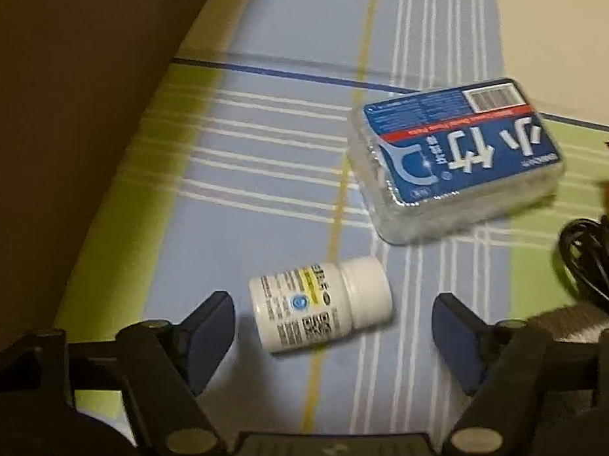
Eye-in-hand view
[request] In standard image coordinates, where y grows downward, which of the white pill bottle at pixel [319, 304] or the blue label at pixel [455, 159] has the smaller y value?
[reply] the blue label
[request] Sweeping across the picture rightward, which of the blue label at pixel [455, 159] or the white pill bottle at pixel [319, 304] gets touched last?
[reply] the blue label
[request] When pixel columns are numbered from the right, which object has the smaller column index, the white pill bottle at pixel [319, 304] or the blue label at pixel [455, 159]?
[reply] the blue label
